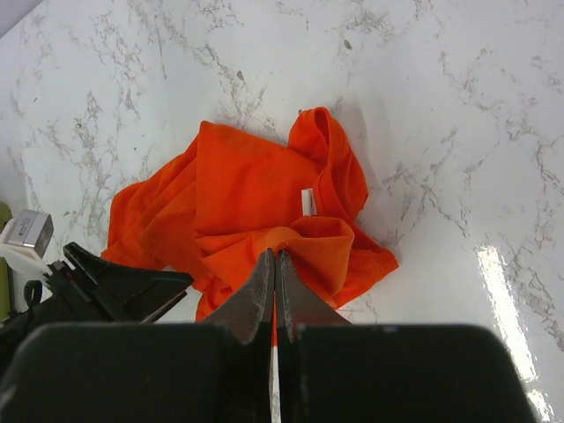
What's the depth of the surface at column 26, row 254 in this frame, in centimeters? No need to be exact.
31

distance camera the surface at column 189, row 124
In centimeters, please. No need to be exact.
43

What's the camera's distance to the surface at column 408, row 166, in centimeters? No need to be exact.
31

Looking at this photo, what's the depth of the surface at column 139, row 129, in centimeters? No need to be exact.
47

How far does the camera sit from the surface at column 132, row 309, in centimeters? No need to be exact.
32

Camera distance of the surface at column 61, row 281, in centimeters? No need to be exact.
31

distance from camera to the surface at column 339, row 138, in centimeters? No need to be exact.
29

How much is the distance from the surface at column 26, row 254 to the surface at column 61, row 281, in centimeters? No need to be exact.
5

